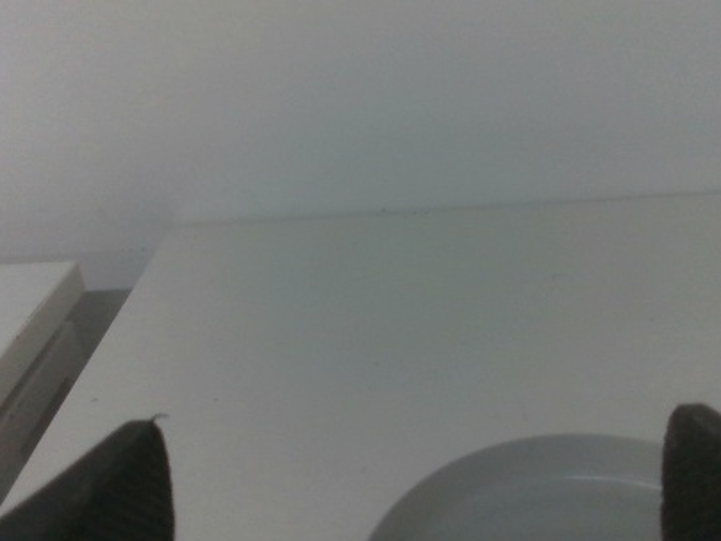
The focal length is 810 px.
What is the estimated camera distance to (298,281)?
1.816ft

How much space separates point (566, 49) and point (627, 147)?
0.09m

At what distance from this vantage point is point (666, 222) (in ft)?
1.90

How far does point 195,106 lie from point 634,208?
33.8 centimetres

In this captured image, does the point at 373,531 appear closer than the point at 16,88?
Yes

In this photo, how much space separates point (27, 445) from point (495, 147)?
380mm

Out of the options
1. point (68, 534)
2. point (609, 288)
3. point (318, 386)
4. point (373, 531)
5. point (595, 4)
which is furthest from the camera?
point (595, 4)

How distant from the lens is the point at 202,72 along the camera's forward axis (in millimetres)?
593

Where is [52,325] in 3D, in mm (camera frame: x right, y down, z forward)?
(-212, 38, 568)

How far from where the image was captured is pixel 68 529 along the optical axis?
8.8cm

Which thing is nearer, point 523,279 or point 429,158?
point 523,279

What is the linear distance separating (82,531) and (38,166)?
1.970 ft

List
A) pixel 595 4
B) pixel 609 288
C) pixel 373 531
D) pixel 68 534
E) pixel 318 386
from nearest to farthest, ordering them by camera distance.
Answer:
pixel 68 534, pixel 373 531, pixel 318 386, pixel 609 288, pixel 595 4

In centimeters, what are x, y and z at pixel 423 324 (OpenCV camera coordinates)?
(3.8, 3.2, 48.8)

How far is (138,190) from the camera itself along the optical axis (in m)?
0.64

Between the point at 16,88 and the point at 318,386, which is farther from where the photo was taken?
the point at 16,88

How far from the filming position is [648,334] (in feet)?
1.50

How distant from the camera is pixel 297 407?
0.43 m

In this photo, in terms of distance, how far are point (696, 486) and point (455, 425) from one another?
0.985 feet

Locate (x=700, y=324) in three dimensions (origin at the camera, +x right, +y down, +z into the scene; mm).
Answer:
(195, 31, 460)

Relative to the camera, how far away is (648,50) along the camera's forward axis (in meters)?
0.57

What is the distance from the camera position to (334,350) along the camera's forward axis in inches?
18.60

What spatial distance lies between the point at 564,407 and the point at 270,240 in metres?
0.29
